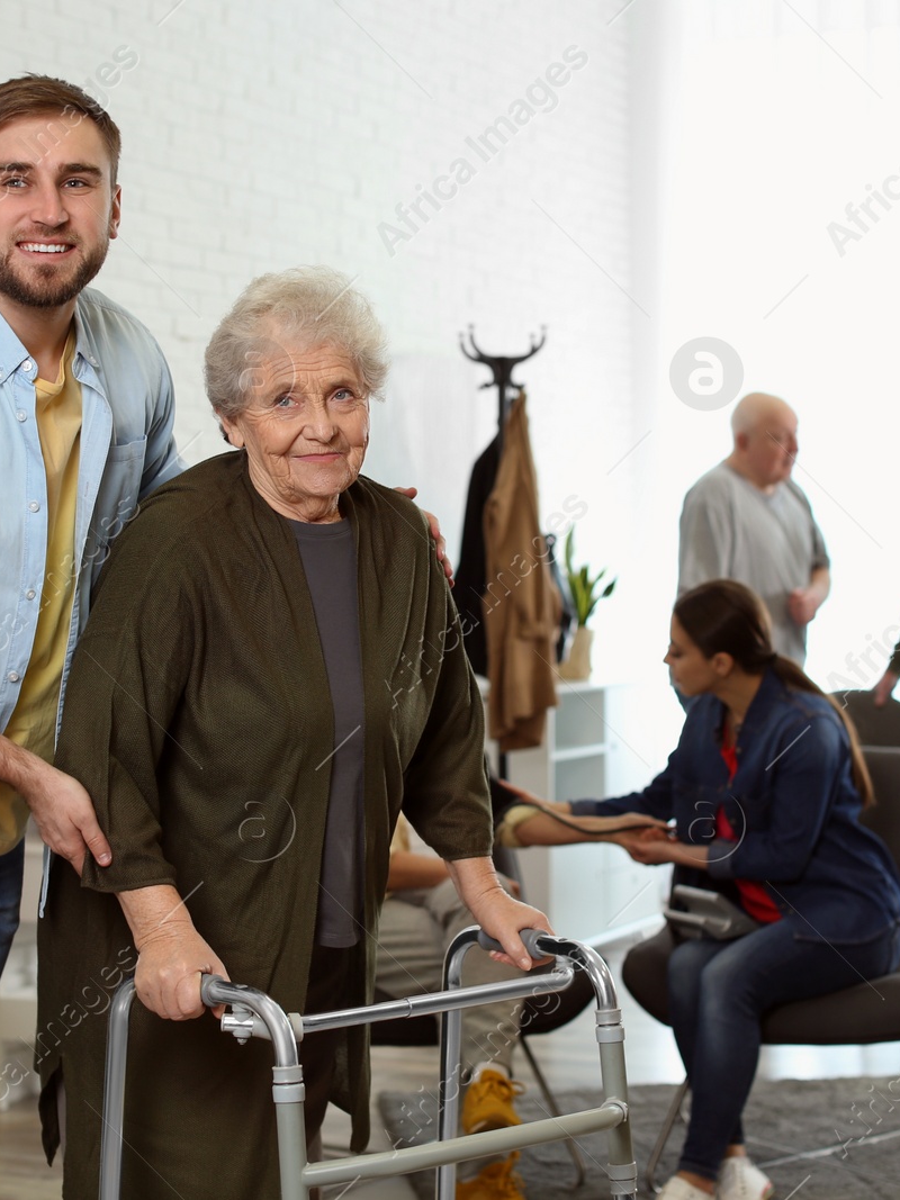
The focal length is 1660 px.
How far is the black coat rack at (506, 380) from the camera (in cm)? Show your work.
Edges: (542, 326), (500, 433)
Actual size ≈ 37.6 cm
Apparent size = sqrt((542 - 500)^2 + (433 - 326)^2) = 115 px
Depth = focal length * actual size / apparent size = 1660 * 37.6 / 115 = 542.7 cm
